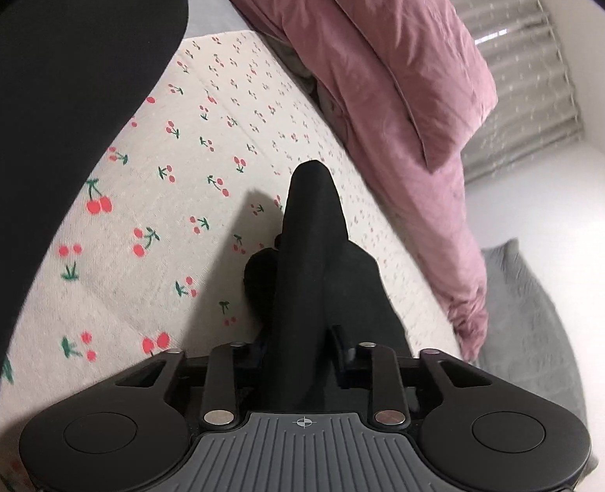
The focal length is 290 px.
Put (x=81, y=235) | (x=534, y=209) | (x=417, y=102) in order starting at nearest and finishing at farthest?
(x=81, y=235) < (x=417, y=102) < (x=534, y=209)

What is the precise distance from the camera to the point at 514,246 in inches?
65.36

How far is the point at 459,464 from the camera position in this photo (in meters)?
0.039

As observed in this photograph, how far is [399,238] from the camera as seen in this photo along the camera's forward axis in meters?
0.676

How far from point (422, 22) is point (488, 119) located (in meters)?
2.172

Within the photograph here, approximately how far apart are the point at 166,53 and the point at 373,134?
46.1 cm

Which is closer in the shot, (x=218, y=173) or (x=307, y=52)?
(x=218, y=173)

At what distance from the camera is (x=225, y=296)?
14.7 cm

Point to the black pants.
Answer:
(313, 264)

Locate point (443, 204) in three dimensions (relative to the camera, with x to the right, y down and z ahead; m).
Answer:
(0.354, -0.108, 0.672)

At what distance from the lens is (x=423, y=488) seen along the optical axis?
0.035 m

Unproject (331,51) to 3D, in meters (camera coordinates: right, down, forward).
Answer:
(0.048, -0.338, 0.423)

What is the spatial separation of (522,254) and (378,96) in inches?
75.61

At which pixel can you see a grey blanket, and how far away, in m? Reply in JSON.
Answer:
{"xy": [531, 335], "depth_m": 1.206}

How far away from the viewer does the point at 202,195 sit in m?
0.160

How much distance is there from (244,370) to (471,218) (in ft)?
8.642

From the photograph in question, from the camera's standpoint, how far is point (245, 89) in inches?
10.96

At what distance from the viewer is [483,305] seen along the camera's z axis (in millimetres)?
1089

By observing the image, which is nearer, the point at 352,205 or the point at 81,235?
the point at 81,235

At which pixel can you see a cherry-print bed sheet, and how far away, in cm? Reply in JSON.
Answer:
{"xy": [156, 209], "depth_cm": 12.6}
